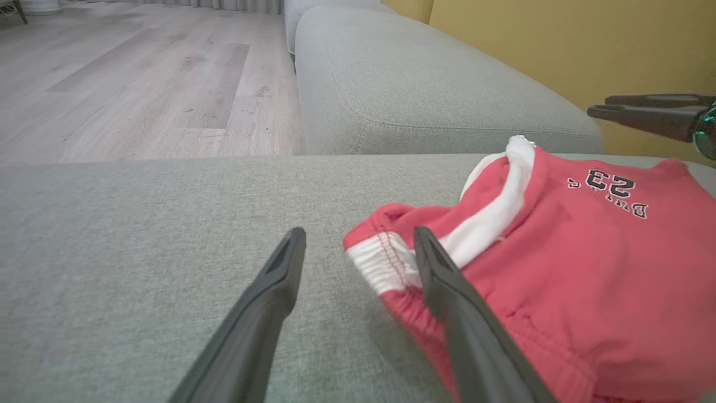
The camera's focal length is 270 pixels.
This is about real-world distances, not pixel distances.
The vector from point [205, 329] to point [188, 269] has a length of 35mm.
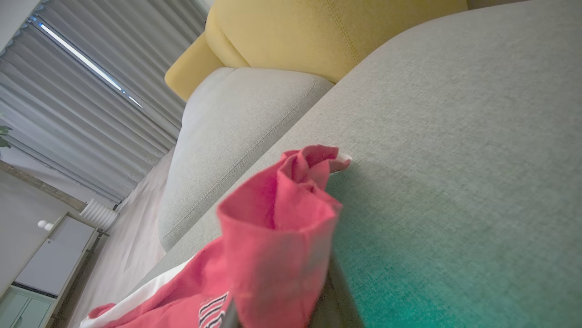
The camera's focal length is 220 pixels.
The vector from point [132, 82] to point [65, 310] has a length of 2590mm.
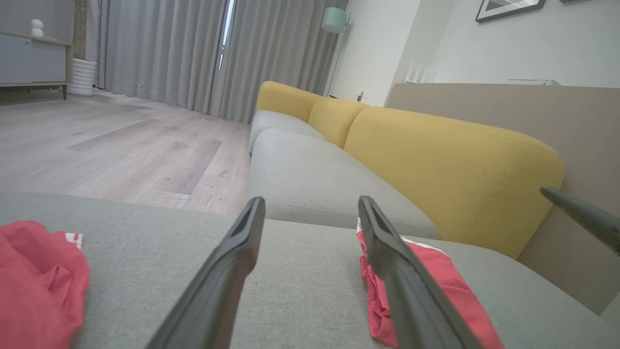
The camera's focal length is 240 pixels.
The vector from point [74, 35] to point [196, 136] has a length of 1621mm.
